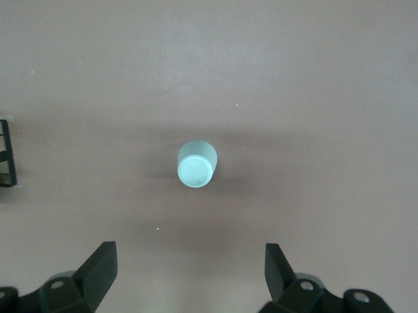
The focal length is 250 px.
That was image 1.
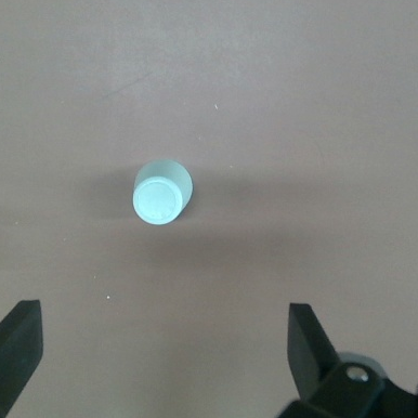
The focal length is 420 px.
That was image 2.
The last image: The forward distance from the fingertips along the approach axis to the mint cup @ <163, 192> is 31 cm.
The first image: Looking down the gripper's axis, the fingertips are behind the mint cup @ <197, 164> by 24 cm.
